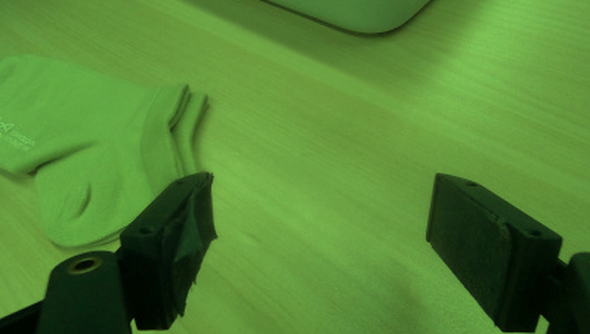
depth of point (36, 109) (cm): 20.5
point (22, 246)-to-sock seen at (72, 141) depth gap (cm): 3.3
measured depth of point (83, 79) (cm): 21.8
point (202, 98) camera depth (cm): 18.6
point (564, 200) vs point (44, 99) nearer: point (564, 200)
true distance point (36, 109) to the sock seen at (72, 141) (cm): 5.0
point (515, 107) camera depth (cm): 16.9
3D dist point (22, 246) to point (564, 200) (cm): 24.8
